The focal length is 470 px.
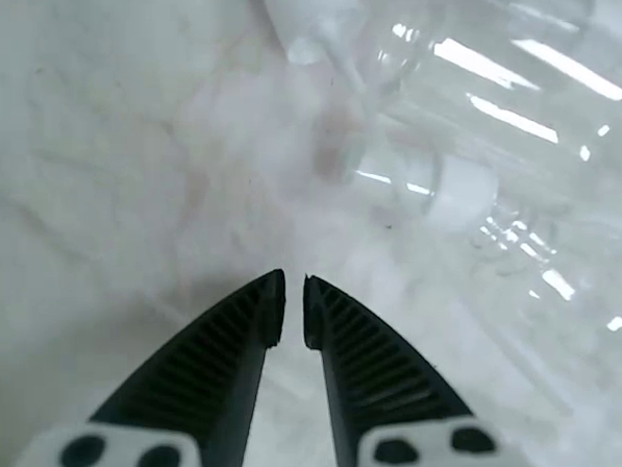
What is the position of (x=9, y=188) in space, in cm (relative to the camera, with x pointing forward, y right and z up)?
(13.1, -8.3, 1.2)

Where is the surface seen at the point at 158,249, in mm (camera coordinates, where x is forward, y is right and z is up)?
(139, -45, -5)

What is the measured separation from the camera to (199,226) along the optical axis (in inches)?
5.58

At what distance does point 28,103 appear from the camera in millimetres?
135

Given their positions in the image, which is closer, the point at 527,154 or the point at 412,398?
the point at 412,398

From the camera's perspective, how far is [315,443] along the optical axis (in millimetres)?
148

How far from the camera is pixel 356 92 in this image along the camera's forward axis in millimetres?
159

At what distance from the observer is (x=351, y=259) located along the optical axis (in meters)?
0.15

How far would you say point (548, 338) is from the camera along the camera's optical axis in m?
0.17

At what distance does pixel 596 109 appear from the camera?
7.09 inches

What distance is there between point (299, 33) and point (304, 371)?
0.11 m

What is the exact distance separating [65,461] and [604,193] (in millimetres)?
190

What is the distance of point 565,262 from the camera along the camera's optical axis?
0.17 metres

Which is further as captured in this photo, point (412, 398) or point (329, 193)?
point (329, 193)

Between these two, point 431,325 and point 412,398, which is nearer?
point 412,398

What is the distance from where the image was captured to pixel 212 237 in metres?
0.14

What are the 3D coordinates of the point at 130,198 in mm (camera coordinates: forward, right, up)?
(140, -53, 10)

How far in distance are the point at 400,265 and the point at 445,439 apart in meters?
0.08

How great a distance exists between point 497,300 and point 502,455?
9.7 cm

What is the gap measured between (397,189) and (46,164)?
10.5cm

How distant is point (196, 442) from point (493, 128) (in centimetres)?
14.5
